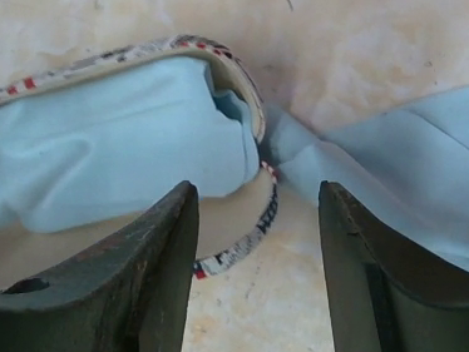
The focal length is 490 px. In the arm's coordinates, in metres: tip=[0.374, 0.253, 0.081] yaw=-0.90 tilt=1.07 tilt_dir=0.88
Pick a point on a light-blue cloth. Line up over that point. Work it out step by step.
Light-blue cloth: pixel (88, 152)
Where the gripper would land: (302, 193)
Error right in the picture ≈ -0.105 m
Error up in the picture ≈ 0.020 m
Picture right, in the arm's axes = (cos(yaw), sin(yaw)) = (cos(-0.90), sin(-0.90)) = (0.622, -0.783)
Picture up, in the arm's axes = (-sin(yaw), cos(yaw)) = (0.783, 0.622)
Move = error right × picture right + error up × picture up = -0.105 × (0.622, -0.783) + 0.020 × (0.783, 0.622) = (-0.050, 0.095) m
New position = tip + move = (0.374, 0.253) + (-0.050, 0.095) = (0.324, 0.348) m
Distance to move = √((-0.050)² + 0.095²) = 0.107 m
Lined up before moving (within 0.02 m)? 0.107 ≥ 0.02, so no
